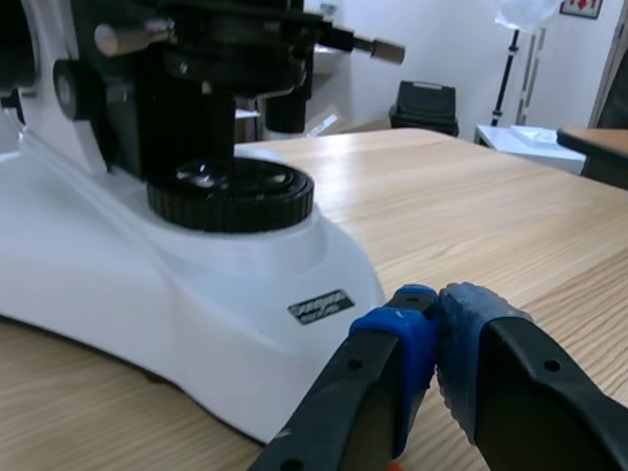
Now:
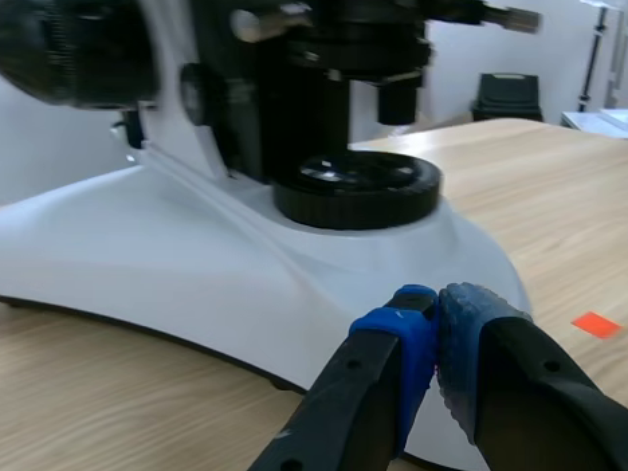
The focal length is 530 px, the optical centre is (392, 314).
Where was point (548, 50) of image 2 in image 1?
[464, 65]
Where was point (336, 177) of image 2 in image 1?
[209, 182]
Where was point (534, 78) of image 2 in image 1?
[452, 90]
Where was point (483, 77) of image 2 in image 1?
[403, 84]
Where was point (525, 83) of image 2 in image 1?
[442, 94]
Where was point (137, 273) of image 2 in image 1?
[5, 263]
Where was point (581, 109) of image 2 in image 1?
[494, 123]
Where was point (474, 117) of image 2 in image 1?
[392, 123]
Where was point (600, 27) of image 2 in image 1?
[513, 48]
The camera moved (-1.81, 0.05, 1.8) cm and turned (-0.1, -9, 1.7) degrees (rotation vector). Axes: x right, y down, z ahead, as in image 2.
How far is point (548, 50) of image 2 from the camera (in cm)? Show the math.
In image 1: (464, 65)
Lens distortion: small
With the camera's turn undone = (464, 65) rotated by (0.1, 9, -1.7) degrees = (544, 52)
Parallax in x = 544 − 548 = -4 px, too small to triangulate
Depth ≈ 239.0 cm
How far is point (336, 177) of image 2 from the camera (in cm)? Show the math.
In image 1: (209, 182)
Lens distortion: small
With the camera's turn undone = (209, 182) rotated by (0.1, 9, -1.7) degrees = (294, 190)
Parallax in x = 294 − 336 = -42 px
Pixels from centre = 294 − 392 = -98 px
Depth = (focal length × move right − pixels from centre × move ahead) / parallax = (530 × (-1.81) − (-98) × 1.8) / (-42) = (-959.3 − (-176.4)) / (-42) = -782.9 / (-42) = 18.6 cm
